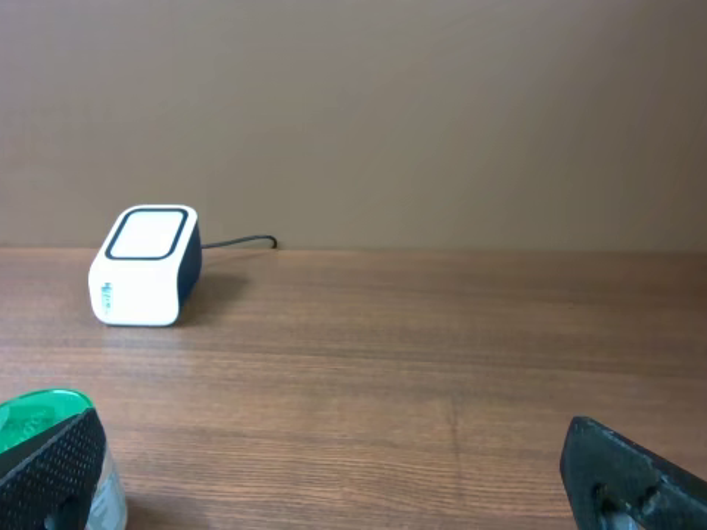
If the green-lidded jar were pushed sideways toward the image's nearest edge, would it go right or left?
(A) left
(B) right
(A)
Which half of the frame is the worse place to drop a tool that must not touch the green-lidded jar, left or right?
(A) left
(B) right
(A)
